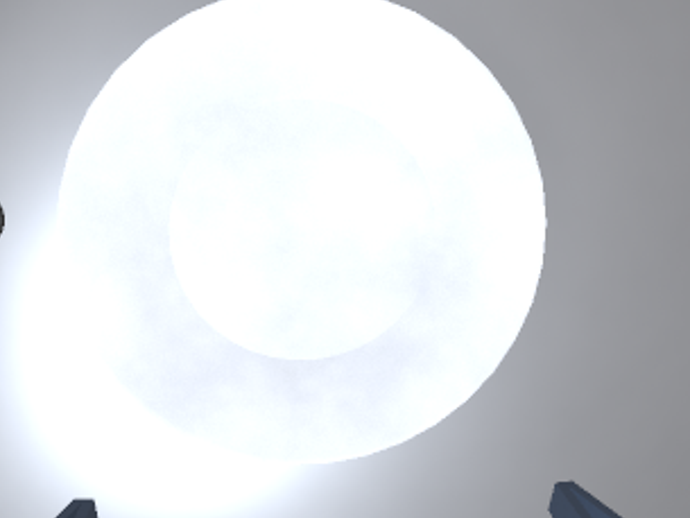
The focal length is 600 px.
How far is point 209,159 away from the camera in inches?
9.36

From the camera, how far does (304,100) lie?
23.7 cm

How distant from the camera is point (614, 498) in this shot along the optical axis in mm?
318

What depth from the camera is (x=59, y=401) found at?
26.1 cm

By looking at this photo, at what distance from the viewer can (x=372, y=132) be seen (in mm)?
243

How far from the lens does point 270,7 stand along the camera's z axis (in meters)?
0.21

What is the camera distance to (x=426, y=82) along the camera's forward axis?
0.754ft

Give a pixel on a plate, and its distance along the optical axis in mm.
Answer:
(302, 225), 250 mm

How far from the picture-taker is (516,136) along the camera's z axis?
0.23 metres
